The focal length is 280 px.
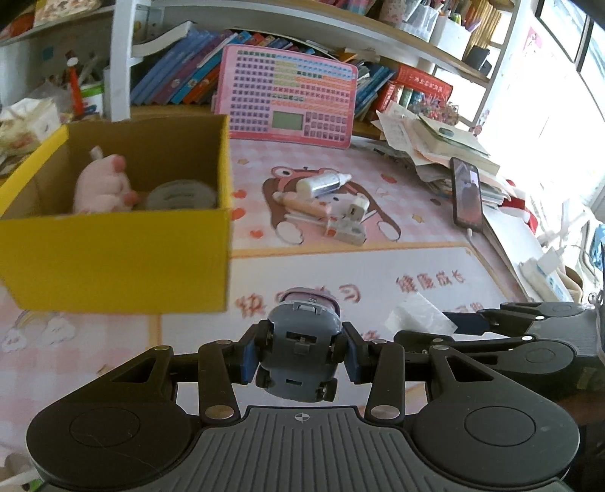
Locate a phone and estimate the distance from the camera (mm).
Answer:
(468, 194), 498 mm

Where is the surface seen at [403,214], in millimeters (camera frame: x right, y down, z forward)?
(175, -84, 474)

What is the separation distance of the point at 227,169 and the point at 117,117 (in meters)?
0.47

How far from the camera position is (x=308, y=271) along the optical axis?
323 millimetres

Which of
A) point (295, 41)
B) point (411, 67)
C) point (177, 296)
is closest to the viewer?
point (177, 296)

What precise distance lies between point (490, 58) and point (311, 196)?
0.74m

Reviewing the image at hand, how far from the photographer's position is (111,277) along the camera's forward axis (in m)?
0.19

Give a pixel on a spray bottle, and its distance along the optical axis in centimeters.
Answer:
[321, 184], 41.9 centimeters

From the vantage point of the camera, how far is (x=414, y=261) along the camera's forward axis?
385mm

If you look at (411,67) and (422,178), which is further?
(411,67)

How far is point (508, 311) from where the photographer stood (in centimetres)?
19.0

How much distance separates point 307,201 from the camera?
0.39 meters

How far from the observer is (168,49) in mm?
449

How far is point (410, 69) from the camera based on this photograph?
62.3 cm

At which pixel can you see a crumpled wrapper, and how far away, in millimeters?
[416, 315], 213 millimeters

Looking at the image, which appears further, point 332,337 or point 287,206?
point 287,206

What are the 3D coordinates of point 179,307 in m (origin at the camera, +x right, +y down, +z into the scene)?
(-0.112, 0.041, 0.237)

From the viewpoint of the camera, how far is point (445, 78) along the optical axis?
759mm

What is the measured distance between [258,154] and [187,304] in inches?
14.40

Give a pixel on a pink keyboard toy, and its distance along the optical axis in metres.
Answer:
(289,102), 0.544 metres

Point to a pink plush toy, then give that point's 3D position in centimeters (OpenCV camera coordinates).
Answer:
(104, 185), at (-22.5, -8.7, 25.4)

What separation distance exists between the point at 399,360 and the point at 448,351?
20 millimetres

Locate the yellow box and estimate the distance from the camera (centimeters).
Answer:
(113, 253), 17.3 centimeters
